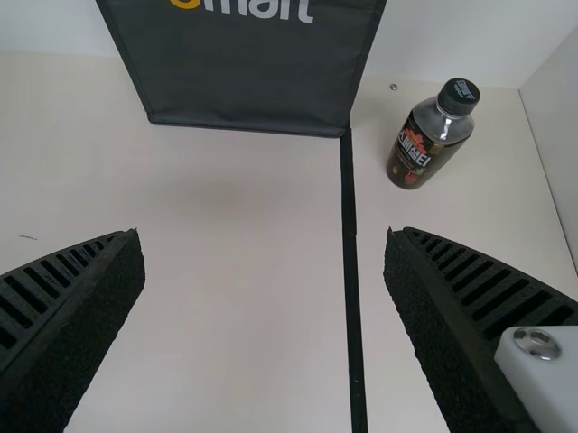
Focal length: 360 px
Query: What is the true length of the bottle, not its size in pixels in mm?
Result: 163mm.
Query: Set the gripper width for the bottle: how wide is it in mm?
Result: 70mm.
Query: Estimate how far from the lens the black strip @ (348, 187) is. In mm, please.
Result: 502mm.
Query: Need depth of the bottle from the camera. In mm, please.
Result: 395mm.
